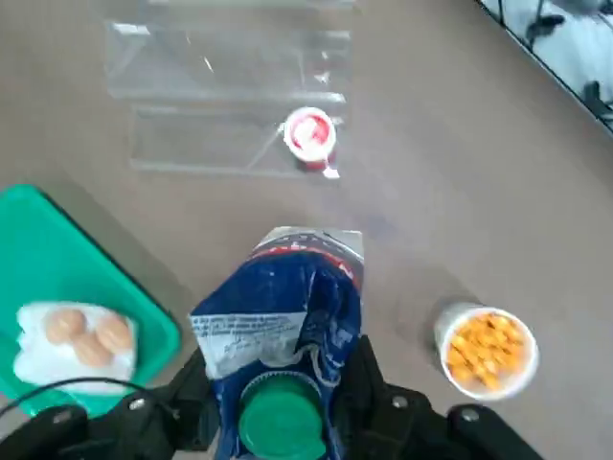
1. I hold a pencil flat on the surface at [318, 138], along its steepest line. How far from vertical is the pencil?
83°
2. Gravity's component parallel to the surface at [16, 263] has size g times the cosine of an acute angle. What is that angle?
87°
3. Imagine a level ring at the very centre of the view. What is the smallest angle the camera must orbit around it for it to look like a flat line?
84°
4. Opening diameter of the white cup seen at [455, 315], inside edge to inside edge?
11.0 cm
